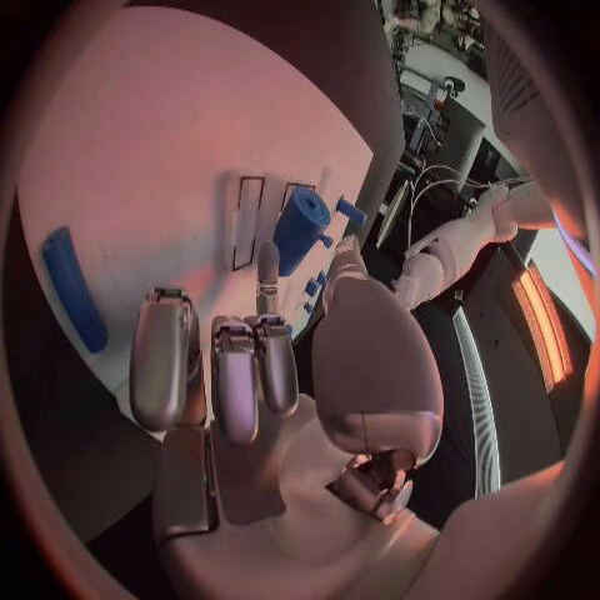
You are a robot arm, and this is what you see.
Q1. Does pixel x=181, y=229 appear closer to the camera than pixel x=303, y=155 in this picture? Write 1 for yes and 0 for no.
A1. 1

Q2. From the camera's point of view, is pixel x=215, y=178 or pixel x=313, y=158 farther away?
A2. pixel x=313, y=158

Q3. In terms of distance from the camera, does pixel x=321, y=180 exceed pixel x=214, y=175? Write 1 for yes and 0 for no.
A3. 1

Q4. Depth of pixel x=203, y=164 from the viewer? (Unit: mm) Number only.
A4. 71

